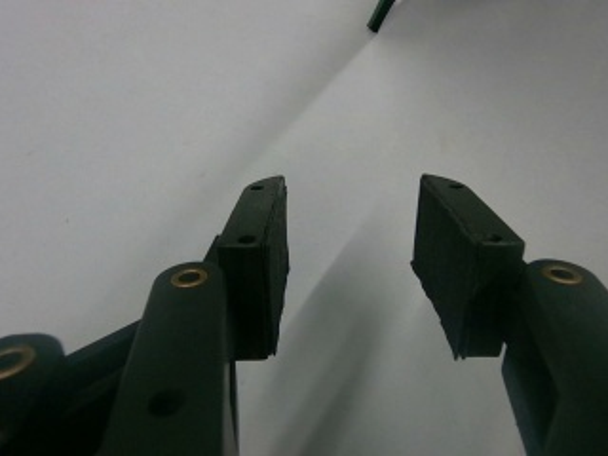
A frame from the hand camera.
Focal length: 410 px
camera depth of pixel 111,19: 19 cm
farther of pixel 316,375 and pixel 232,337: pixel 316,375
farther from lens, pixel 529,31 or pixel 139,128: pixel 529,31
